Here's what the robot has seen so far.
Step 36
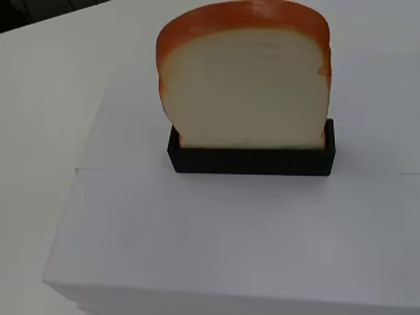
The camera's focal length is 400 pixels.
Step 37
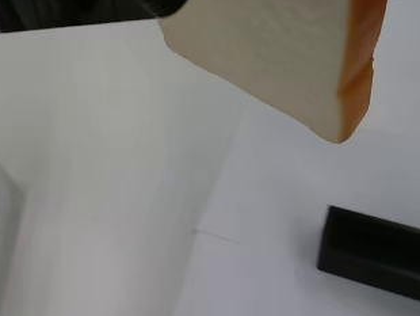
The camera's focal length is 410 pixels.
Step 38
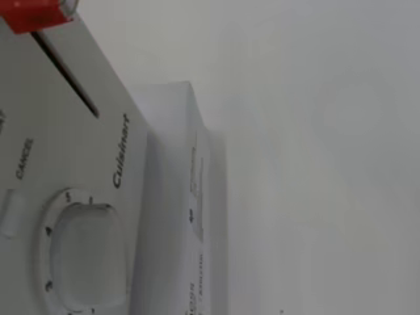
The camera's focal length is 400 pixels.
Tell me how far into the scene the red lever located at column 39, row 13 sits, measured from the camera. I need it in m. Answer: 0.114
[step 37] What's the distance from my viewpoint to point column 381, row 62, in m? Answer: 0.517
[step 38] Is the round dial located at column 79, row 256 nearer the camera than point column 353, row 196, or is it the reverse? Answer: round dial located at column 79, row 256
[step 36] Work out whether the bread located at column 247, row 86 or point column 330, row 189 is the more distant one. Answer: point column 330, row 189
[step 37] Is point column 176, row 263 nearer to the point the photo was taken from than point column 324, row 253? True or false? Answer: False.
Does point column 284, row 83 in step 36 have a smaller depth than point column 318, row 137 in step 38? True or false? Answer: True.
